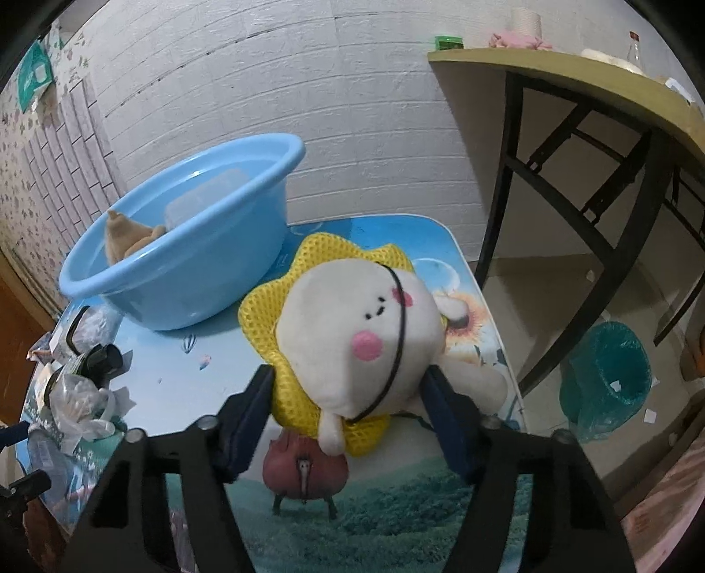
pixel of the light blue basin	(189, 273)
